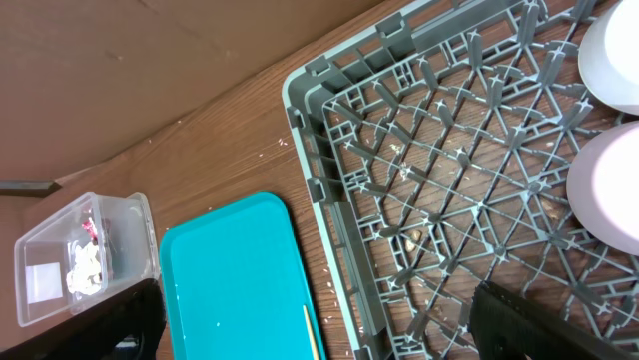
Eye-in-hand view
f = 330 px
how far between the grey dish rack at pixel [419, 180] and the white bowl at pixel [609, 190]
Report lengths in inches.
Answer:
7.2
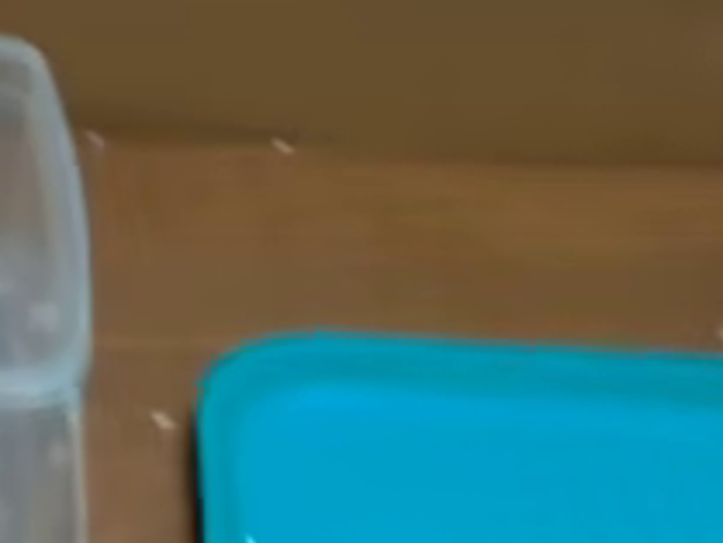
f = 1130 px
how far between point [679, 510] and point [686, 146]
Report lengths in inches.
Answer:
10.5
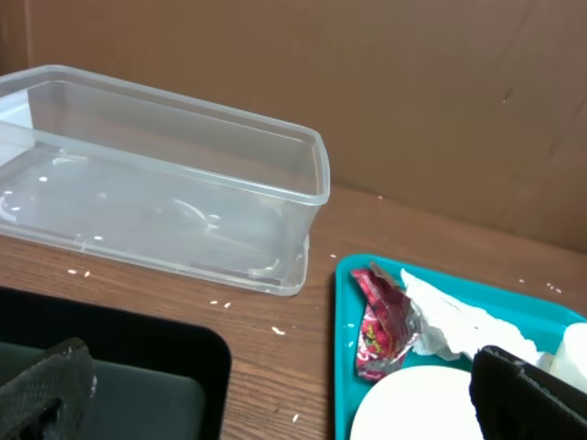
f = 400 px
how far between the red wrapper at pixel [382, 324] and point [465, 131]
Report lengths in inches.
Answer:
14.1
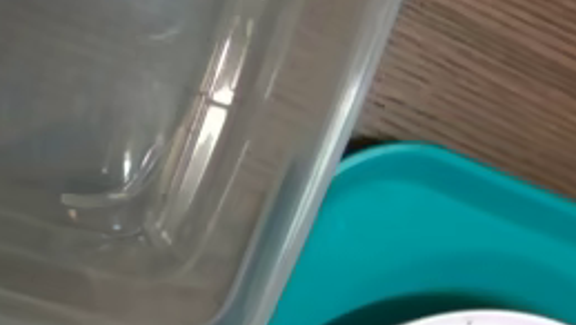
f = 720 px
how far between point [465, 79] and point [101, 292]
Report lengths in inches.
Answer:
6.3
